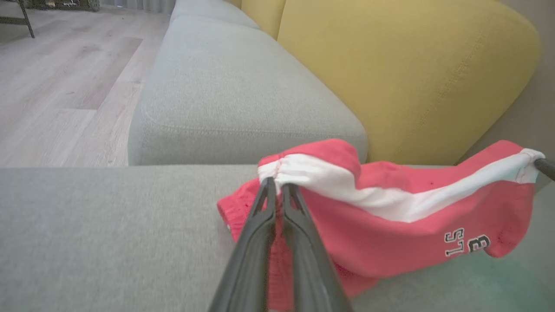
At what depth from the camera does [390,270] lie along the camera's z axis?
15.7 centimetres

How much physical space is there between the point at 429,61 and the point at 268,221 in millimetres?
578

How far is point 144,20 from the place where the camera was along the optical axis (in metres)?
2.250

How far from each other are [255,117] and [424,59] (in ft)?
1.352

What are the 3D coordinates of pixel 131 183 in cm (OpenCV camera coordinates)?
(-15.9, 2.0, 22.7)

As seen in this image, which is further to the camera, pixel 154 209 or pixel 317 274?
pixel 154 209

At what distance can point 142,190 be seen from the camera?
221mm

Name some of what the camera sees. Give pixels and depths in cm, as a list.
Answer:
- garment (390, 242): 14.5 cm

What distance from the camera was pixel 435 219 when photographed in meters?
0.165

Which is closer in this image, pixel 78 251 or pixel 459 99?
pixel 78 251

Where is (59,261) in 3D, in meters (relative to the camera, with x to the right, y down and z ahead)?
(-0.164, 0.072, 0.149)

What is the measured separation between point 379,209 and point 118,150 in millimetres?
889

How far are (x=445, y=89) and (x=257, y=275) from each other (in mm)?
578

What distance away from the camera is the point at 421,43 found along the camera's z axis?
0.481 m

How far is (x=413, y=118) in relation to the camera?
1.680 feet

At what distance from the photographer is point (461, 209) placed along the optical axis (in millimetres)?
176

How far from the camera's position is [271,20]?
1.365 m
